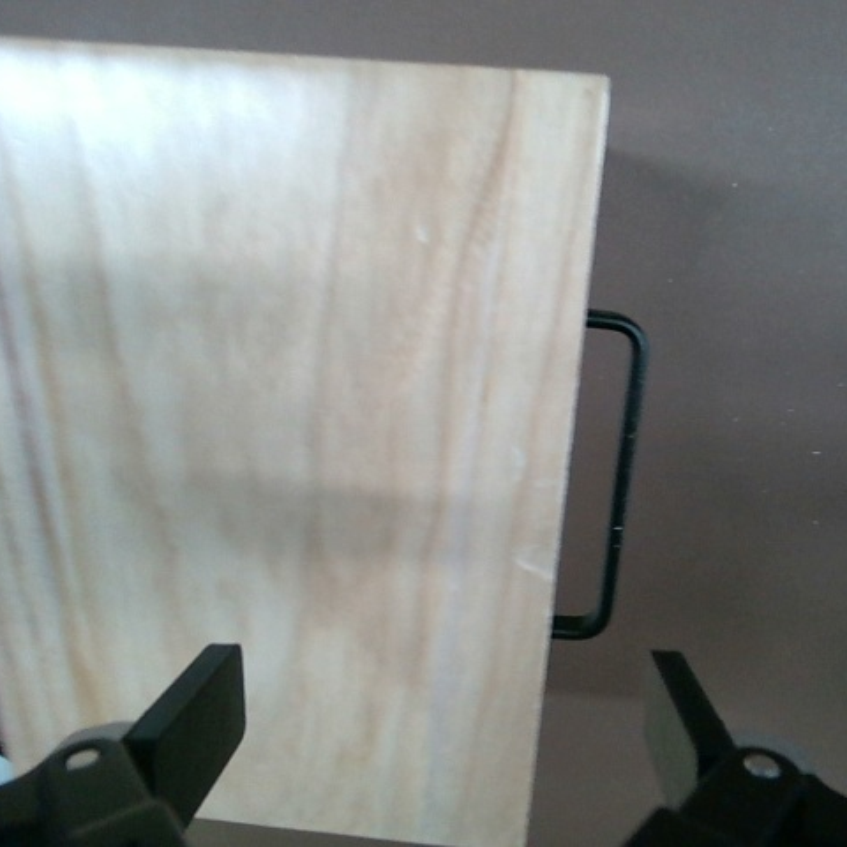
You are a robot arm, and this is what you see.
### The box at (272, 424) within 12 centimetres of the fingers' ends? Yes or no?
no

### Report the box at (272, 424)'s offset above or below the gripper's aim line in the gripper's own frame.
up by 5.5 centimetres

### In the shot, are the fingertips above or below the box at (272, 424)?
below

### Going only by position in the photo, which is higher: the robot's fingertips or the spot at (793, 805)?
the robot's fingertips

